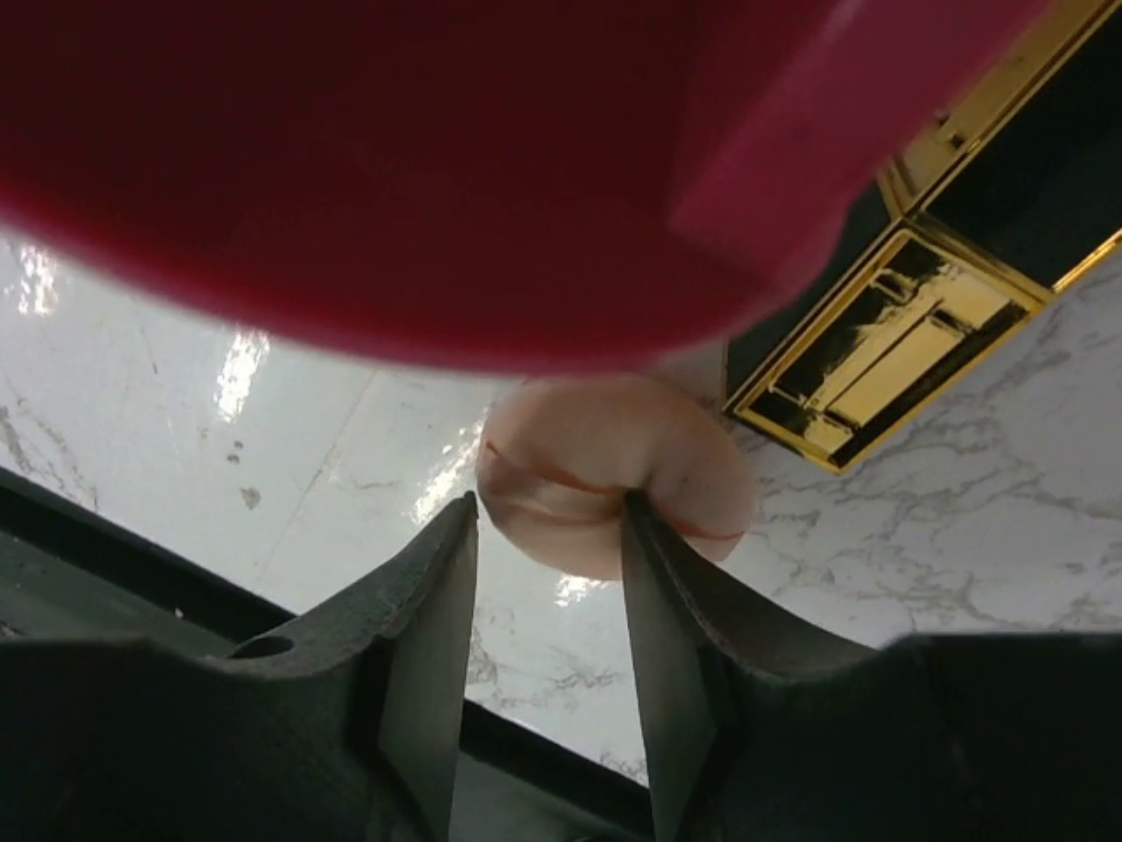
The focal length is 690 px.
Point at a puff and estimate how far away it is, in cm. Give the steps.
Location: (693, 483)
Opposite edges: (478, 485), (749, 469)
Size in pixels = √((749 − 478)² + (485 − 469)²) = 271 px
Actual size ≈ 5.5 cm
Distance = focal length × actual size ÷ size in pixels = 690 × 5.5 ÷ 271 = 14.0 cm
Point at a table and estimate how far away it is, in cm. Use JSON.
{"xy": [211, 421], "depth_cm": 16.4}
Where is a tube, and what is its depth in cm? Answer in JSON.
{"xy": [875, 341], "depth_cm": 9.1}
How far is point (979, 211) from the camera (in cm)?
7.8
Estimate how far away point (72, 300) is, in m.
0.15
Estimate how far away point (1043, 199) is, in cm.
7.5
